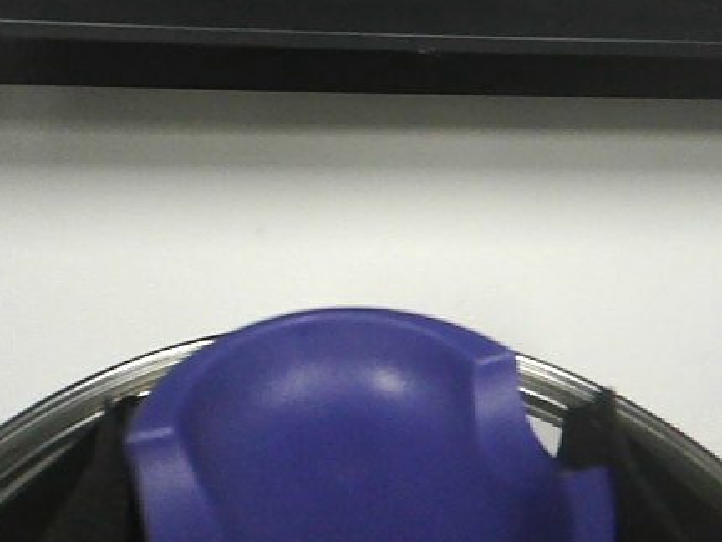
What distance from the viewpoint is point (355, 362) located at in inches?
4.84

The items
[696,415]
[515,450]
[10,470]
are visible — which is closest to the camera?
[515,450]

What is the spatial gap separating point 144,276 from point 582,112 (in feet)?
0.727

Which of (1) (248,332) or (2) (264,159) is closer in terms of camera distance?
(1) (248,332)

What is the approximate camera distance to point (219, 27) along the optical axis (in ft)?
0.974

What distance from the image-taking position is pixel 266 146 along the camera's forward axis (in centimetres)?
37.4

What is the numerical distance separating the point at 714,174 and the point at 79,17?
306 mm

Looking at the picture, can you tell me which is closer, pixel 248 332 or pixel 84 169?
pixel 248 332

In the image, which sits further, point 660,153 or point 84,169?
point 660,153

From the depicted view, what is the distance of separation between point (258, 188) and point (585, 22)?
16.0 centimetres

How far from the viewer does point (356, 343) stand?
0.406ft

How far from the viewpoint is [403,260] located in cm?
40.3

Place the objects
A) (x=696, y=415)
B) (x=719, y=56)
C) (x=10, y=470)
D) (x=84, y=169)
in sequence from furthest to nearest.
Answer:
1. (x=696, y=415)
2. (x=84, y=169)
3. (x=719, y=56)
4. (x=10, y=470)

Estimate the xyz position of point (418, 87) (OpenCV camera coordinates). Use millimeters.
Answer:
(22, -71, 314)

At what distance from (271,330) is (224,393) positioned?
0.012 m

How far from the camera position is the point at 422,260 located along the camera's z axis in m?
0.404

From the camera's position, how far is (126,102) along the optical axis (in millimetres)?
358

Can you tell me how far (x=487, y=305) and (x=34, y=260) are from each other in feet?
0.710

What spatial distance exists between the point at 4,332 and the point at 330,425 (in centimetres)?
31.0

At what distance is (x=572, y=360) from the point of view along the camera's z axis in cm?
43.5

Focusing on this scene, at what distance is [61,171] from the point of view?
14.31 inches

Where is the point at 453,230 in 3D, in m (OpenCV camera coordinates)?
(0.045, -0.020, 0.401)

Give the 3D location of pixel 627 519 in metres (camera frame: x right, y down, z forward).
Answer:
(0.029, 0.027, 0.092)
